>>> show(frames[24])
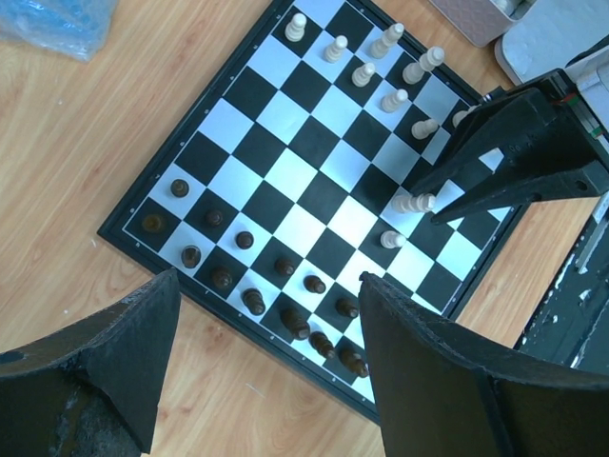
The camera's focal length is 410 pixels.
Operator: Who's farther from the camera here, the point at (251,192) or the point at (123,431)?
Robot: The point at (251,192)
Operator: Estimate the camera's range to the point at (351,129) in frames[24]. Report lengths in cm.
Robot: 38.2 centimetres
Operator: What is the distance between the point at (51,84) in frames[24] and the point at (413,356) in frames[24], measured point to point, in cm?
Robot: 37.9 centimetres
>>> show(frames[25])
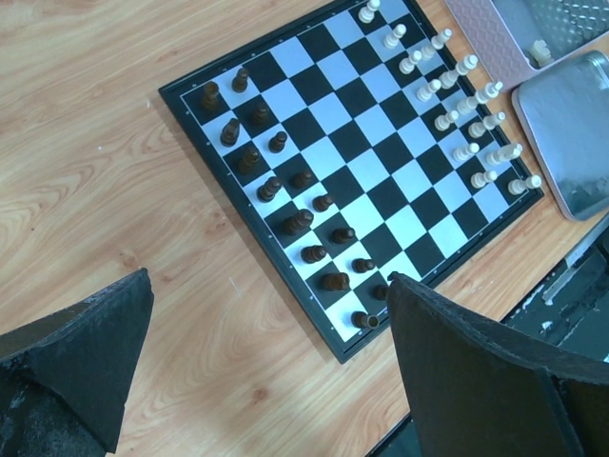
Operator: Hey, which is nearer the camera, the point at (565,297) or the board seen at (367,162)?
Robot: The board seen at (367,162)
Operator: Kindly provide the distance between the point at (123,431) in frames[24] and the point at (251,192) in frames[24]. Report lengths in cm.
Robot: 28.3 centimetres
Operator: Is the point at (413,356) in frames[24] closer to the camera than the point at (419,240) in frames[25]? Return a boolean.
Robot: True
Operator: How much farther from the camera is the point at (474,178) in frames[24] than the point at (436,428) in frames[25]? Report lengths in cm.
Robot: 30.3 centimetres
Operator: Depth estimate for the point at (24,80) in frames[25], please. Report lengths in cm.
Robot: 36.5 centimetres
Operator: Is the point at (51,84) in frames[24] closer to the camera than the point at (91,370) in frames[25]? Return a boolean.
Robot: False
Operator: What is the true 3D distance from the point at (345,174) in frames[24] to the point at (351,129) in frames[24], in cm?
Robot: 4.2 centimetres
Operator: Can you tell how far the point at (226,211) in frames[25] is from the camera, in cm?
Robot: 40.5 centimetres
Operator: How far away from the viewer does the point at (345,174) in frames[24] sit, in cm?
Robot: 38.1 centimetres
